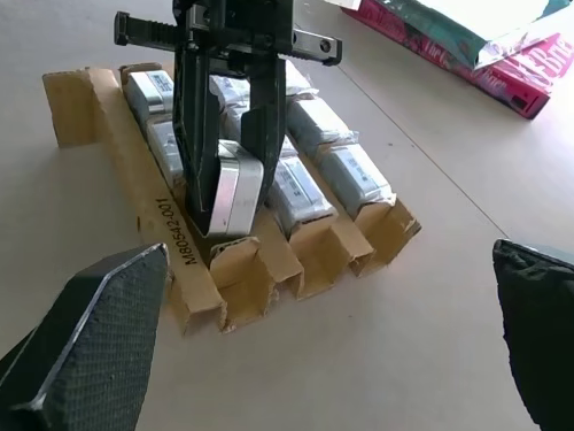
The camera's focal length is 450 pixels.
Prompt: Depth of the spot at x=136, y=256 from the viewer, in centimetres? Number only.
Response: 8.6

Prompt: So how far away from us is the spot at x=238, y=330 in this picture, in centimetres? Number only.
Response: 23.8

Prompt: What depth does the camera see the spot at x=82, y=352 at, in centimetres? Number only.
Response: 6.2

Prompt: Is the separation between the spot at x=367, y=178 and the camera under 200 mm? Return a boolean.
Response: False

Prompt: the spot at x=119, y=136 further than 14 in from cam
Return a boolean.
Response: False

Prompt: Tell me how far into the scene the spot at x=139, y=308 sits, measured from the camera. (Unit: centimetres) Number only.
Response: 8.4

